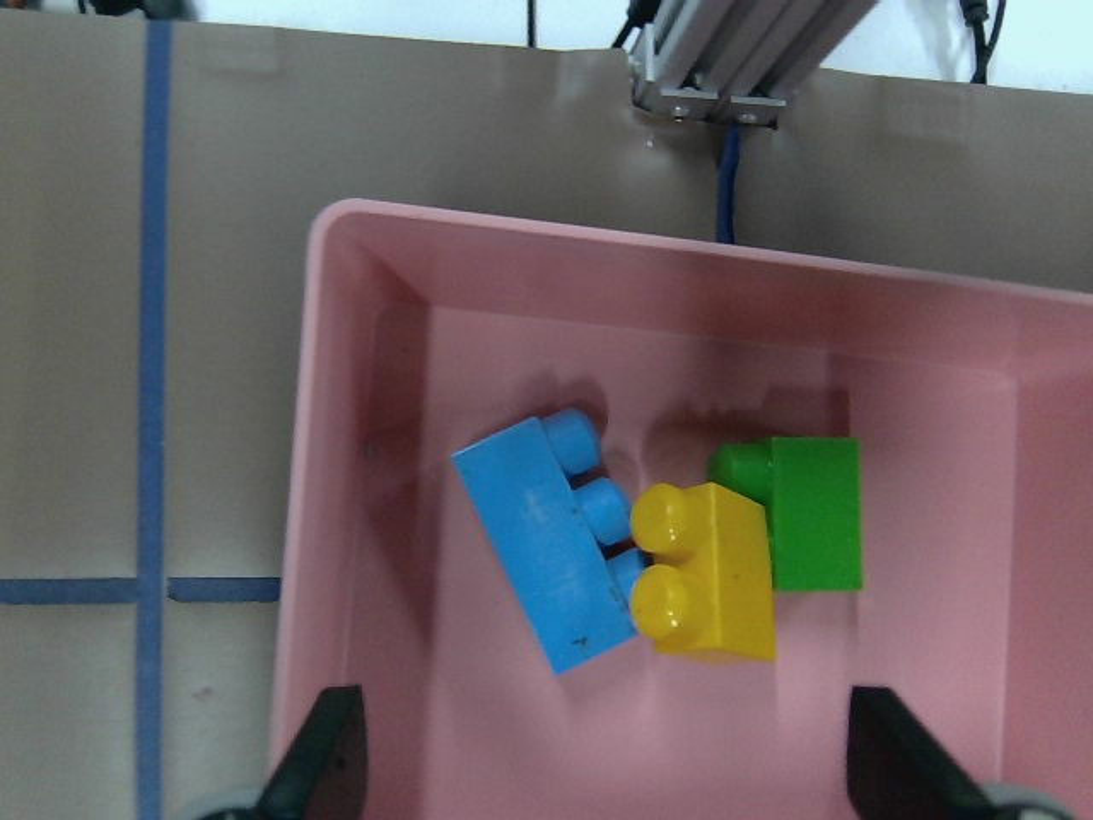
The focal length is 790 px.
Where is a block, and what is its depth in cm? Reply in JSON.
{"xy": [806, 486], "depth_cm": 32.7}
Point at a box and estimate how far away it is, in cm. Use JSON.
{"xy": [456, 325], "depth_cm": 34.3}
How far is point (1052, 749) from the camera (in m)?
0.343
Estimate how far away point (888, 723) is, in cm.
12.9
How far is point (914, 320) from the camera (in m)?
0.312
